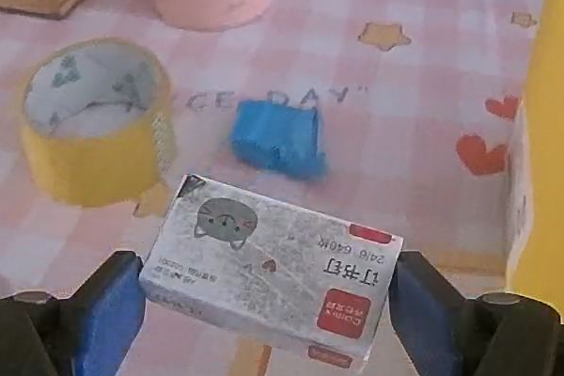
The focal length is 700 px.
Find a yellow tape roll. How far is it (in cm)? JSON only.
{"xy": [96, 108], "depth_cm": 40.4}
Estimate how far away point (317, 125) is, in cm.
36.9
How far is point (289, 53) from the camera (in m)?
0.45
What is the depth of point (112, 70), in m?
0.39
